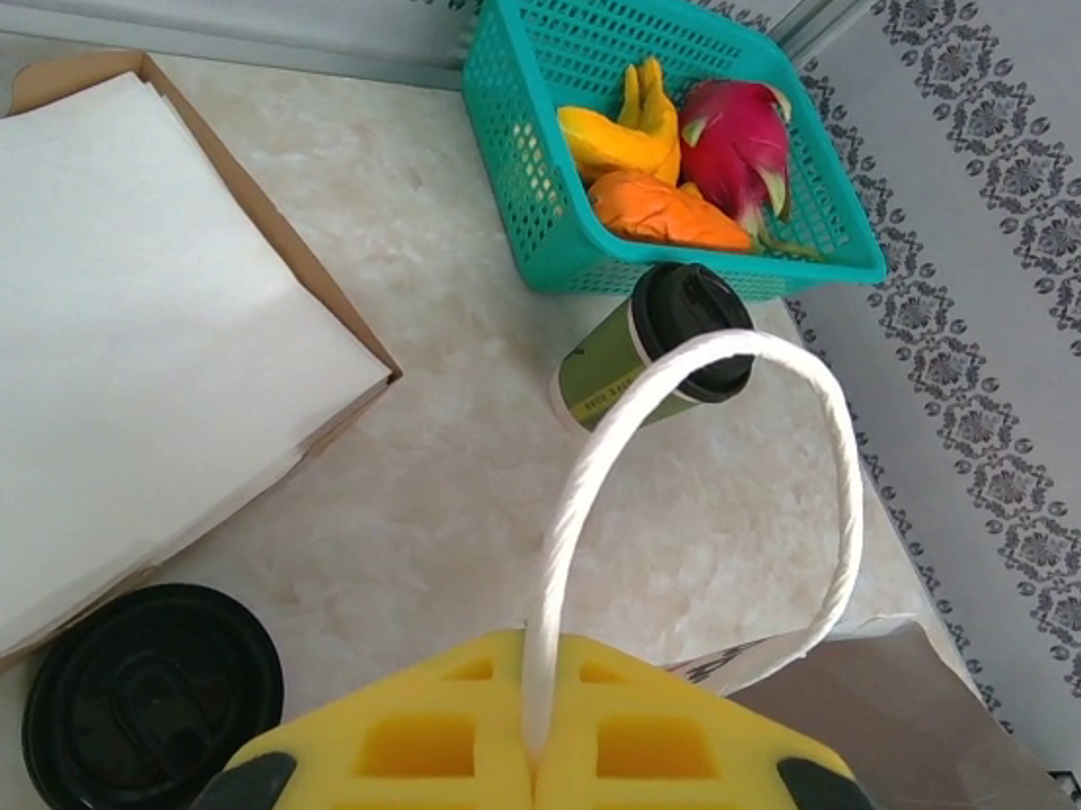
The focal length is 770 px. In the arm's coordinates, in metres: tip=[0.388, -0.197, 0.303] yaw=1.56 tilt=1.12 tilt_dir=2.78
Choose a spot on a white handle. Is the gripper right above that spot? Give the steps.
White handle: at (540, 694)
Spot straight below the gripper: (127, 795)
Gap right in the picture ≈ -0.011 m (measured in the arm's xy plane; from this camera angle, the point appears right of the landing spot)
Gap up in the picture ≈ -0.006 m (measured in the arm's xy plane; from this camera angle, the point appears above the landing spot)
Picture right, in the arm's axes = (cos(yaw), sin(yaw)) = (cos(1.56), sin(1.56)) = (0.011, 1.000)
Picture up, in the arm's axes = (-sin(yaw), cos(yaw)) = (-1.000, 0.011)
Move = gap right × picture right + gap up × picture up = -0.011 × (0.011, 1.000) + (-0.006) × (-1.000, 0.011) = (0.006, -0.011) m
Goal = tip + move = (0.388, -0.197) + (0.006, -0.011) = (0.394, -0.208) m
Distance to move = √(0.006² + (-0.011)²) = 0.013 m
Lined up (within 0.02 m)? 0.013 < 0.02, so yes
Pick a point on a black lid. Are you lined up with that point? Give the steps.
Black lid: at (164, 680)
Spot straight below the gripper: (127, 795)
Gap right in the picture ≈ 0.005 m
Gap up in the picture ≈ 0.042 m
Picture right, in the arm's axes = (cos(yaw), sin(yaw)) = (cos(1.56), sin(1.56)) = (0.011, 1.000)
Picture up, in the arm's axes = (-sin(yaw), cos(yaw)) = (-1.000, 0.011)
Move = gap right × picture right + gap up × picture up = 0.005 × (0.011, 1.000) + 0.042 × (-1.000, 0.011) = (-0.042, 0.005) m
Goal = tip + move = (0.388, -0.197) + (-0.042, 0.005) = (0.346, -0.192) m
Distance to move = √((-0.042)² + 0.005²) = 0.042 m
Lined up (within 0.02 m)? 0.042 ≥ 0.02, so no
